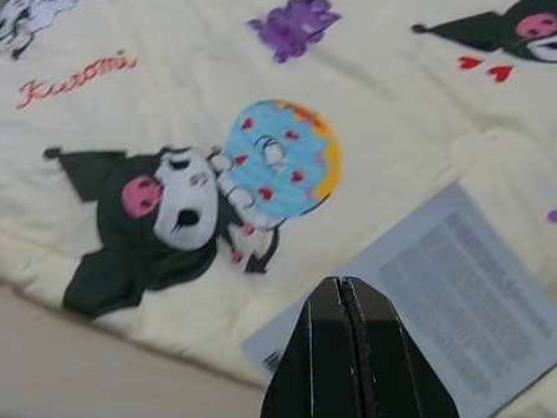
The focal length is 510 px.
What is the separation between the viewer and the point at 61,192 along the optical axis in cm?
48.8

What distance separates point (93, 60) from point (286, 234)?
0.337 m

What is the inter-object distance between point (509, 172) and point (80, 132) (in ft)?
1.342

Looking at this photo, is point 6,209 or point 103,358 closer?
point 103,358

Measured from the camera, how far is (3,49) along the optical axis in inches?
26.01

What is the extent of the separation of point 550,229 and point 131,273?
33.9cm

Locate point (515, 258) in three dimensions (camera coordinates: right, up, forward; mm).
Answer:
(166, -35, 352)

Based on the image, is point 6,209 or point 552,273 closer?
point 552,273

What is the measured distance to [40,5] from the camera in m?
0.678

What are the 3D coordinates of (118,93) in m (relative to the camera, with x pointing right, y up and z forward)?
(-0.171, 0.123, 0.566)

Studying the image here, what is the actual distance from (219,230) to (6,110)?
0.307 metres

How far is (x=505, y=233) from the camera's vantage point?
1.247ft

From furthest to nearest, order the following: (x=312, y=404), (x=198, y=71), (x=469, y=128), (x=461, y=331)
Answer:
1. (x=198, y=71)
2. (x=469, y=128)
3. (x=461, y=331)
4. (x=312, y=404)

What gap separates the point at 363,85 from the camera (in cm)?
51.6

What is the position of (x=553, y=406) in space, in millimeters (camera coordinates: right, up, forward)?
(183, -131, 329)

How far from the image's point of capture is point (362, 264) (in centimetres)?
36.4

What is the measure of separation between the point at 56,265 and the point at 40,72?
0.267 metres

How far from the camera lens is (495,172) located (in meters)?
0.420

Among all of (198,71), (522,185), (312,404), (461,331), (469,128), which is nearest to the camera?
(312,404)

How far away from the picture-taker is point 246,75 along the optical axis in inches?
21.73

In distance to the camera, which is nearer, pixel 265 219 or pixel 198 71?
pixel 265 219

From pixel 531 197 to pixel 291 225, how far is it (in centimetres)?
19.2

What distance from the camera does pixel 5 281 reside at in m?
0.466
